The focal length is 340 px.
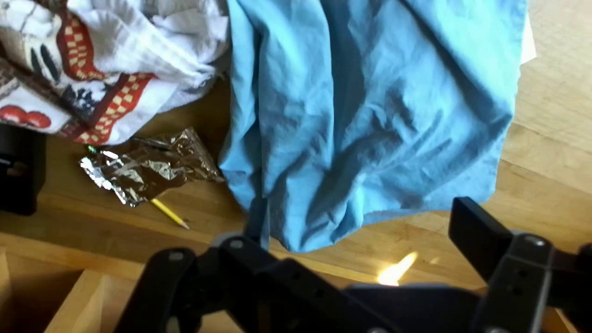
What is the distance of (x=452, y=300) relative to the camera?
9.1 centimetres

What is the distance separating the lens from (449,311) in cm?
8.7

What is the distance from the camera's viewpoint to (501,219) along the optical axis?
49.5 cm

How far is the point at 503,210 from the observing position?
1.589 ft

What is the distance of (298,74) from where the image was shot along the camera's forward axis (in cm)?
30.5

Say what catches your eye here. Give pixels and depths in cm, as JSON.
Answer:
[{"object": "blue cloth", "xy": [370, 116], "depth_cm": 33.7}, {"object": "table", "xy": [555, 162], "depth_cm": 43.4}]

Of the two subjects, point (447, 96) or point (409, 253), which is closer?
point (447, 96)

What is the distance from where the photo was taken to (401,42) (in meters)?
0.29

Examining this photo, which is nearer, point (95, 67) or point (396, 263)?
point (95, 67)

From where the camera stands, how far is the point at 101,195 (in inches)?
18.05

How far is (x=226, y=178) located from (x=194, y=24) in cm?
18.8

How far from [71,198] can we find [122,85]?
0.752 ft

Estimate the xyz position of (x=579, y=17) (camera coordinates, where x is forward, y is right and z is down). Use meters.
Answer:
(0.330, 0.272, -0.147)

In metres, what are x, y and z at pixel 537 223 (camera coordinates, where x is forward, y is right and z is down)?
(0.500, 0.351, 0.081)

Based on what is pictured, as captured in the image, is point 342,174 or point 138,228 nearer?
point 342,174

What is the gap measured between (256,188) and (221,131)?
81 mm

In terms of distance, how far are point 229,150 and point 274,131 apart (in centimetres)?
5.3

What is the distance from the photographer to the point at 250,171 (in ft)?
1.33
